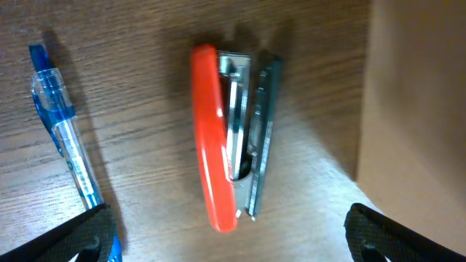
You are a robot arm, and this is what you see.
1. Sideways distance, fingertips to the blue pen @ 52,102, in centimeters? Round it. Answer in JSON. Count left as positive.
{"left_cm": 8}
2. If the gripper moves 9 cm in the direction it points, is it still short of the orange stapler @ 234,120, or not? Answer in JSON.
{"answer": false}
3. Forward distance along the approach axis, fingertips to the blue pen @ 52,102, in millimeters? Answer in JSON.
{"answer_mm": 31}
